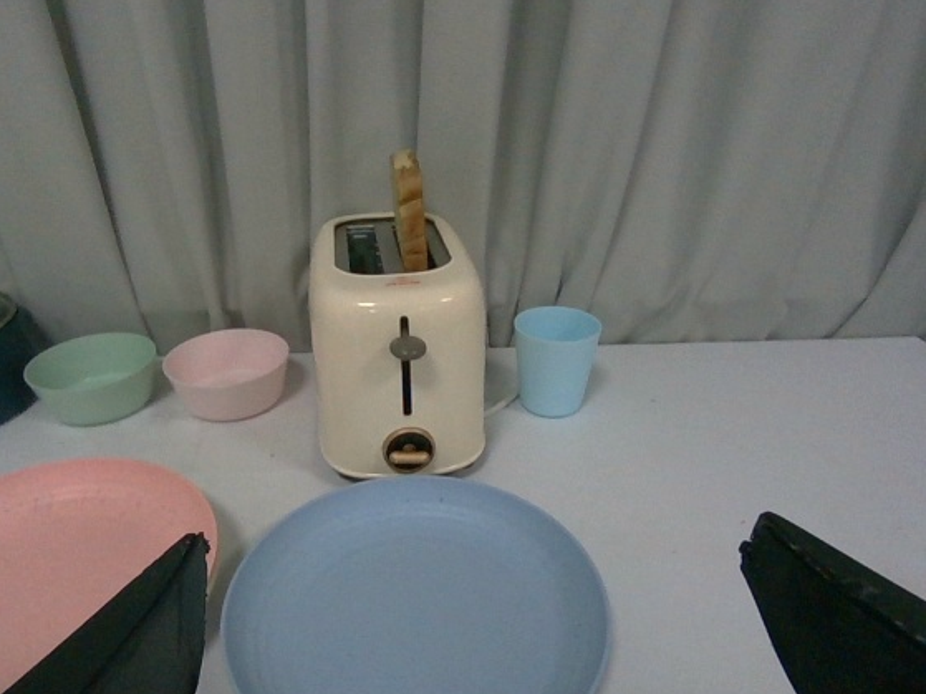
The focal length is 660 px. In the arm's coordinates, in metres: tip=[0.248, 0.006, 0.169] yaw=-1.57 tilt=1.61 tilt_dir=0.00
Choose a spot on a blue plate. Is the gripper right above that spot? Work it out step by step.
Blue plate: at (416, 623)
Where the gripper would land: below the image
Gap right in the image: about -0.003 m
Gap up in the image: about 0.212 m
Image right, in the arm's axes = (cos(yaw), sin(yaw)) = (cos(-1.57), sin(-1.57)) = (0.001, -1.000)
Image up, in the arm's axes = (-sin(yaw), cos(yaw)) = (1.000, 0.001)
Move = gap right * image right + gap up * image up = -0.003 * (0.001, -1.000) + 0.212 * (1.000, 0.001) = (0.212, 0.003) m
New position = tip + move = (0.248, 0.006) + (0.212, 0.003) = (0.460, 0.009) m
Length of the move = sqrt(0.212^2 + 0.003^2) = 0.212 m
Lined up (within 0.02 m)? 0.212 >= 0.02, so no
